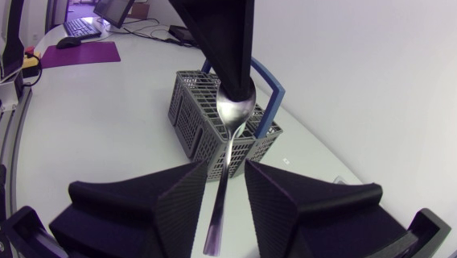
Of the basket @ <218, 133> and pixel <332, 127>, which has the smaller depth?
basket @ <218, 133>
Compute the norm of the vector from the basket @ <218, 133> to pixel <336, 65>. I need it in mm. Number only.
550
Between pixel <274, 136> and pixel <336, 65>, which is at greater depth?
pixel <336, 65>
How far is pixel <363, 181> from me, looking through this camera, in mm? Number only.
543
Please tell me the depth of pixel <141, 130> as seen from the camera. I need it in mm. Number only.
369
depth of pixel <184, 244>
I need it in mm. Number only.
73
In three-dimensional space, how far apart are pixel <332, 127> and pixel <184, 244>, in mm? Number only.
689
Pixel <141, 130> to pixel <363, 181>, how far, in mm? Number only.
754
